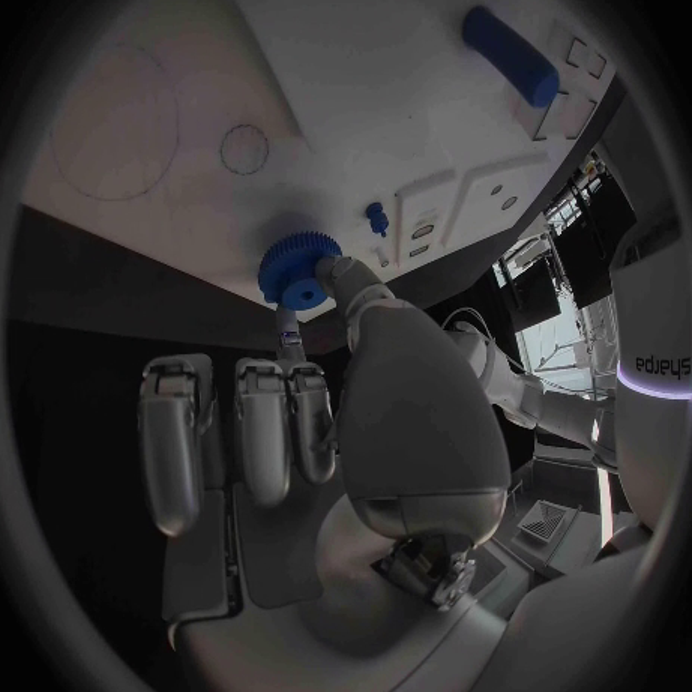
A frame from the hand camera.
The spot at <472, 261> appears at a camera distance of 36 cm.
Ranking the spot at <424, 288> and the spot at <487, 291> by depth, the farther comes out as the spot at <487, 291>.
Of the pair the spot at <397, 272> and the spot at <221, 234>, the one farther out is the spot at <397, 272>.
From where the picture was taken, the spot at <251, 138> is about 7 cm away.
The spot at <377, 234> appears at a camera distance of 18 cm.
